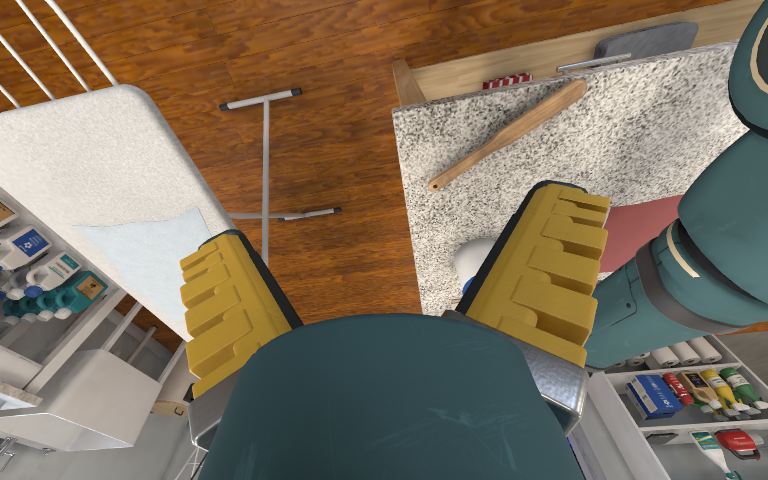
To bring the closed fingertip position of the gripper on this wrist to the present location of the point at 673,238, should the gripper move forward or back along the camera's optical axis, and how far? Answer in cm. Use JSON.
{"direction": "forward", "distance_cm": 6.5}

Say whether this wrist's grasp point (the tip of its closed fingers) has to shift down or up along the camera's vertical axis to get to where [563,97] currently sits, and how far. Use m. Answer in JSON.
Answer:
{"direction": "up", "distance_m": 0.207}

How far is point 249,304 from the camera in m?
0.078

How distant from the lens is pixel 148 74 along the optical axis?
1.166m

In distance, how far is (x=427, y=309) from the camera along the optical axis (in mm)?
783

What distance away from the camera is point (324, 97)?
1229mm

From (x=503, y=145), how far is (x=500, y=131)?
0.076ft

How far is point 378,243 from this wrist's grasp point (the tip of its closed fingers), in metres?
1.659

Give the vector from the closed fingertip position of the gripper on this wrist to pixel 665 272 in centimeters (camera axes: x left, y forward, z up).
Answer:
(-19.5, 7.2, -2.4)

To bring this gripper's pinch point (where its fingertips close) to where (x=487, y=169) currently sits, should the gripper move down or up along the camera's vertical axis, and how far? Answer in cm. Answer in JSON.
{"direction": "up", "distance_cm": 13.0}

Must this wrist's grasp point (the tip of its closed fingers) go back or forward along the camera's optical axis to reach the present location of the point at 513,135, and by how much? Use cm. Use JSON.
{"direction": "forward", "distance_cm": 31.8}

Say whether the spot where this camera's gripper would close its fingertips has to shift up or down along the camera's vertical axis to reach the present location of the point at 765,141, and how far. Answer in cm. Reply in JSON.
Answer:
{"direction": "up", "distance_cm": 4.8}

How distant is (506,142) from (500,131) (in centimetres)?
2.1

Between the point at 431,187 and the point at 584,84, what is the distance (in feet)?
0.849

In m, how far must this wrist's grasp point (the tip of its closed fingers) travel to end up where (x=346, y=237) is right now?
1.642

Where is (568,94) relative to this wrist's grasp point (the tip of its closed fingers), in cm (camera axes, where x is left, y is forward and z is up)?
(-26.9, 28.2, 21.0)

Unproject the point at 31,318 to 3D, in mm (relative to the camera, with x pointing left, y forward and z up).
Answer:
(1921, 1496, -428)

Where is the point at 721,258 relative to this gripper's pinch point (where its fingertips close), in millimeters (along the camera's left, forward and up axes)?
(-191, 37, -12)

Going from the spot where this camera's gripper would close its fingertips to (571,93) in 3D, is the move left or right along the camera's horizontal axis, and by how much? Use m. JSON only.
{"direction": "right", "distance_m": 0.272}

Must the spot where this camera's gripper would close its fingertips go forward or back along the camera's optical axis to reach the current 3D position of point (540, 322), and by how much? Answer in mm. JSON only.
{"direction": "back", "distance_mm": 56}
